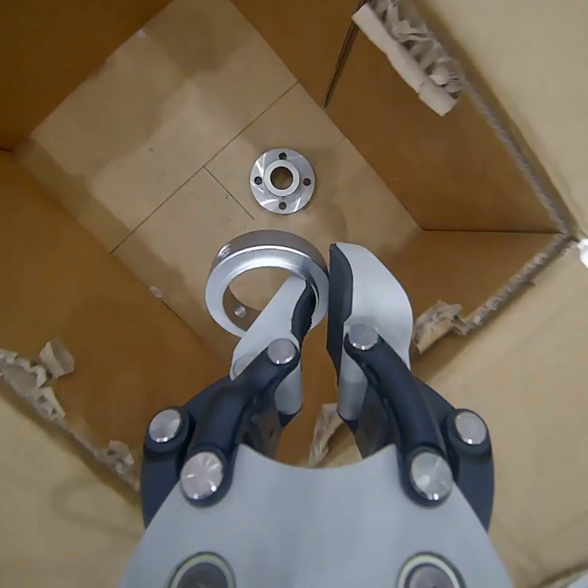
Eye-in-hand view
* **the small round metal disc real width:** 2.2 inches
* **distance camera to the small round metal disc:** 10.6 inches
